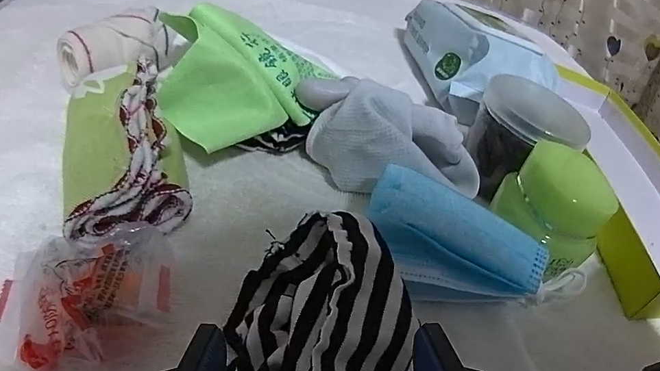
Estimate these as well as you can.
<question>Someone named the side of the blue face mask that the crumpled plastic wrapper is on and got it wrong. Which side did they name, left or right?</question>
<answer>right</answer>
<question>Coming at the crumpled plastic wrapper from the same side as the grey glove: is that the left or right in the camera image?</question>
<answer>right</answer>
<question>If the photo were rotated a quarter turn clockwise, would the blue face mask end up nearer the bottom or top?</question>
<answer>bottom</answer>
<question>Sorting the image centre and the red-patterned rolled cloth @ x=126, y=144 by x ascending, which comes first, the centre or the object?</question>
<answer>the object</answer>
